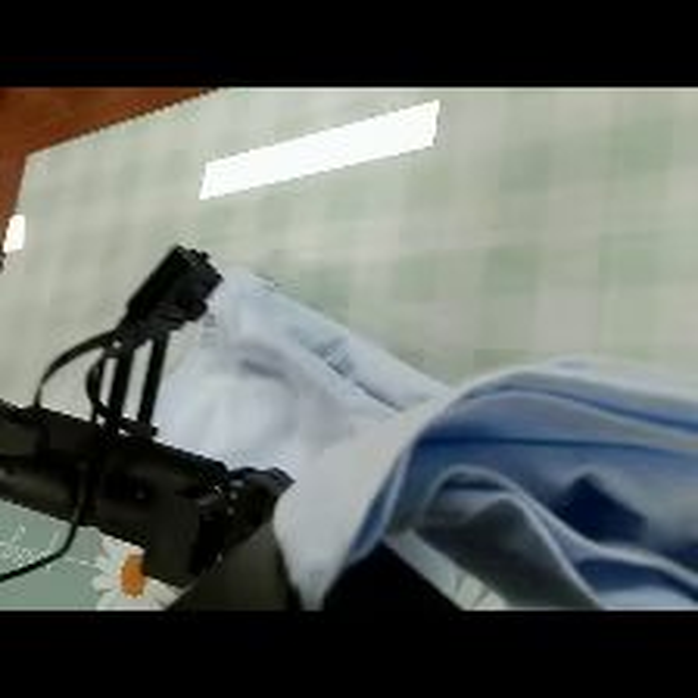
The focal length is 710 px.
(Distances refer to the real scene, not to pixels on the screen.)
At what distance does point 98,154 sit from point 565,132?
1.829 feet

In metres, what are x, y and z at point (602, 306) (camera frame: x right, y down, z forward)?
(0.190, -0.052, 0.453)

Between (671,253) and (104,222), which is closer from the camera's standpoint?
(671,253)

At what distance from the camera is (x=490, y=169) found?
1.730 feet

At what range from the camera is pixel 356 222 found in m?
0.591

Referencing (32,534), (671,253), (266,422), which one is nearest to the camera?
(671,253)

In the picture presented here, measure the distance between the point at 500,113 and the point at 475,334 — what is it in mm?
172

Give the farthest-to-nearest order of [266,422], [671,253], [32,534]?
[32,534]
[266,422]
[671,253]

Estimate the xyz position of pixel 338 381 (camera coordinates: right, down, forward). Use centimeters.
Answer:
(2.7, -0.6, 54.8)

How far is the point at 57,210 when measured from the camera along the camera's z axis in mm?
869

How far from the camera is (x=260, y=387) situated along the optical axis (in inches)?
23.95

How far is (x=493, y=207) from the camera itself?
51.8cm

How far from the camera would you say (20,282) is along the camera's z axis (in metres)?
0.882

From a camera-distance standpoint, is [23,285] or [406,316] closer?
[406,316]

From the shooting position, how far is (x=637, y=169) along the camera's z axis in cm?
46.3

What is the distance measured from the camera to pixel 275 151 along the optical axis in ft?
2.193

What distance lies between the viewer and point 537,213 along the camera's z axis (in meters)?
0.497

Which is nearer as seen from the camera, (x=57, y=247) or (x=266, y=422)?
(x=266, y=422)

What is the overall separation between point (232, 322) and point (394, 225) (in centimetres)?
16.6

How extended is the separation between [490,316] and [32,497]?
328 mm

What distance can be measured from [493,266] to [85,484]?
1.027 feet

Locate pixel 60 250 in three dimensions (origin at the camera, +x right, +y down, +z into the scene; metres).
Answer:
(-0.285, -0.163, 0.844)

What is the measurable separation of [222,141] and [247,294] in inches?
7.41
